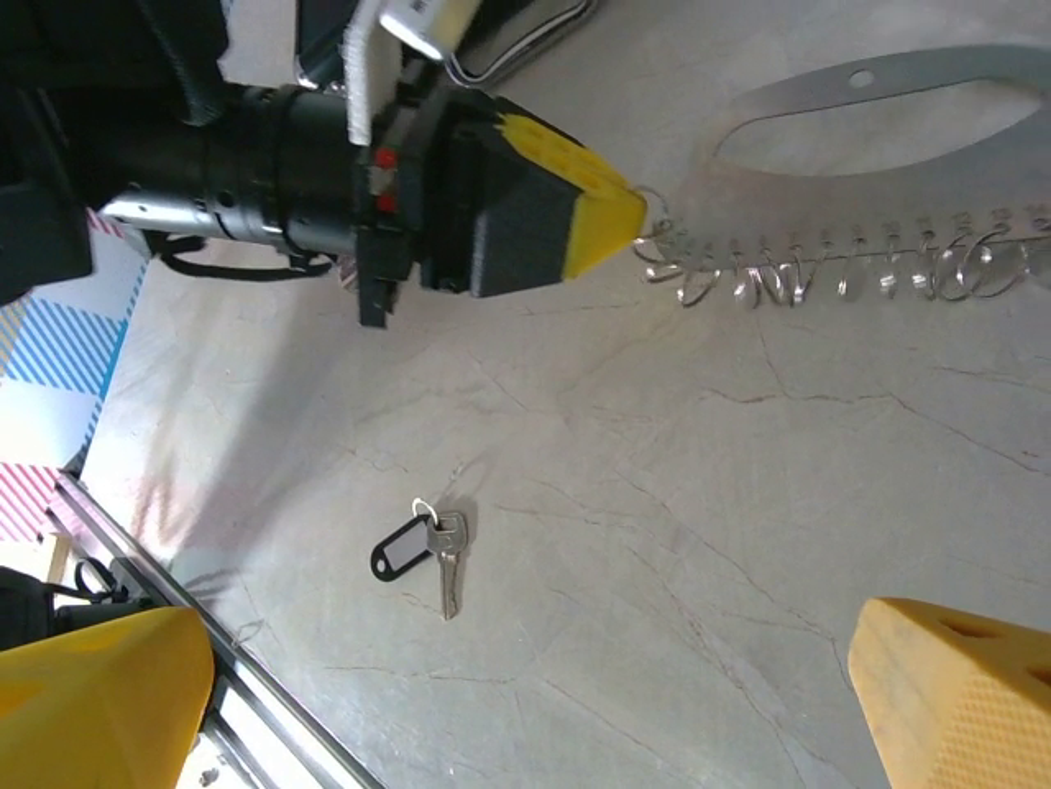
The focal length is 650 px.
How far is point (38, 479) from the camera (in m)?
0.694
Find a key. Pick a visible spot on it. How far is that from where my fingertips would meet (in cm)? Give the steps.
Where the fingertips would meet: at (528, 640), depth ≈ 9.3 cm
Key: at (447, 530), depth ≈ 33.5 cm
Ahead = object depth - fingertip depth = 33.5 - 9.3 = 24.2 cm
Right of the fingertips ≈ -3.8 cm
Down from the fingertips ≈ 3.4 cm
Total distance = √(ahead² + right² + down²) = √(24.2² + (-3.8)² + 3.4²) = 24.7 cm
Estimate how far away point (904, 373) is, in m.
0.223
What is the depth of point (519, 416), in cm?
32.4
